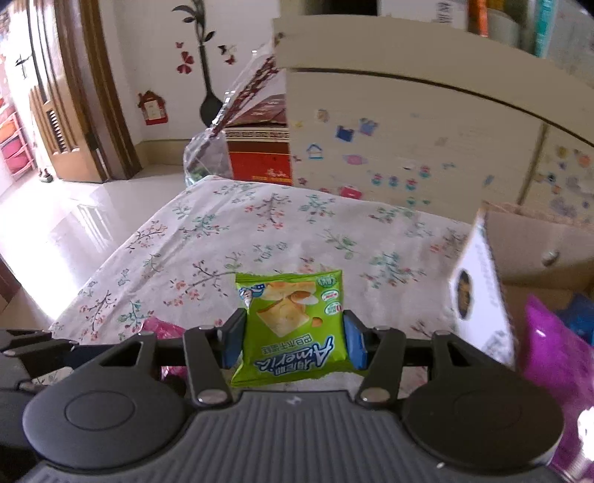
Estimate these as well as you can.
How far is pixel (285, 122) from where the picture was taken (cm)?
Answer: 46.5 cm.
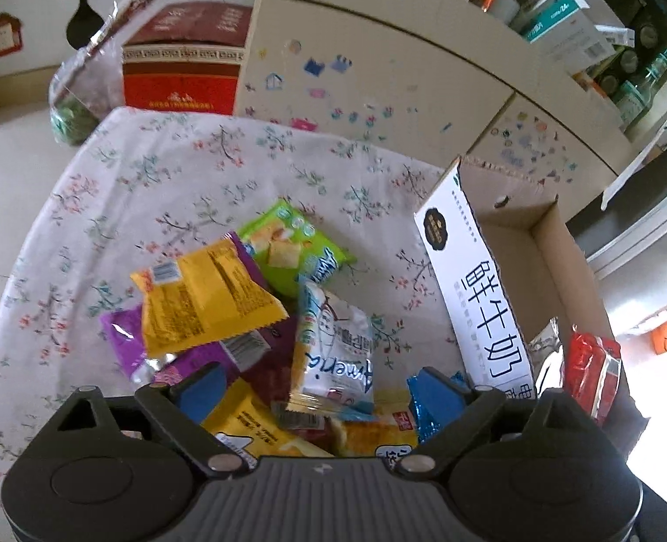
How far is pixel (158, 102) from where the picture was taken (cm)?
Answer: 43.2 cm.
